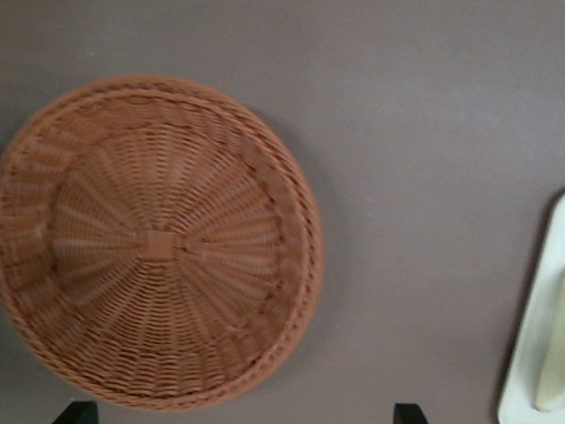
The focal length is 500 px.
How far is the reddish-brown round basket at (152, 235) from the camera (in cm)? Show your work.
True span ≈ 29.1 cm
Opposite edges: (153, 76), (153, 409)
Span in pixels = 409 − 76 = 333 px
Depth = focal length × true span / span in pixels = 500 × 29.1 / 333 = 43.7 cm
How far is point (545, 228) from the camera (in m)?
0.468
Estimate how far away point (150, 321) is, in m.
0.485
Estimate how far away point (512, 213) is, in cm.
46.6
